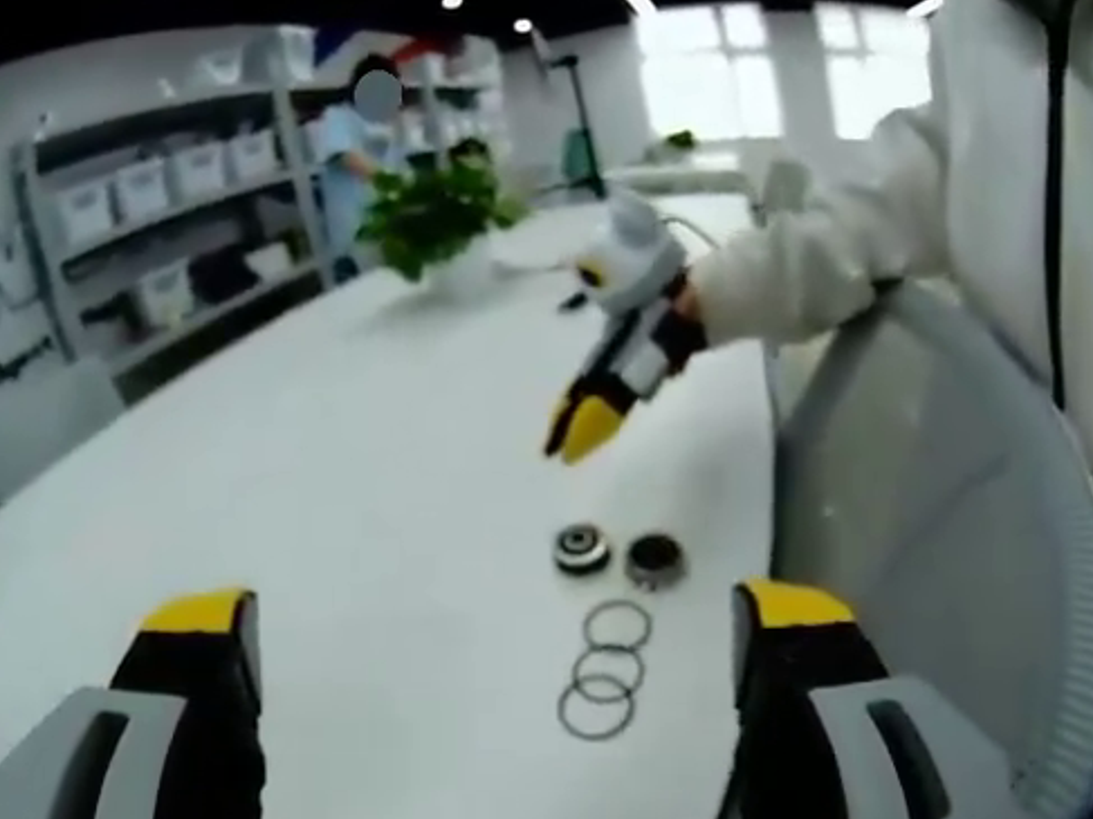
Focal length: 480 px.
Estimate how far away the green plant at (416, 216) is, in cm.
97.7
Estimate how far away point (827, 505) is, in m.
0.299
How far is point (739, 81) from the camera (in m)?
3.750
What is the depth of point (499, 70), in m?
4.461
